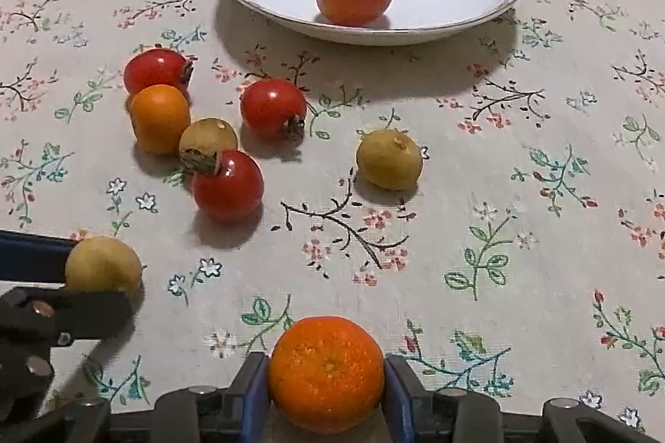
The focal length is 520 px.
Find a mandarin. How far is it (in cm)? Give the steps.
Pixel: (325, 372)
Edges: (326, 316), (326, 435)
Apparent size = 435 - 316 = 119 px
Physical size: about 3.2 cm
Distance = focal length * physical size / apparent size = 520 * 3.2 / 119 = 14.0 cm
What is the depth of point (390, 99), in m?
0.242
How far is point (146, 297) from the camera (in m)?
0.194
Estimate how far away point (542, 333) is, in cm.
18.2
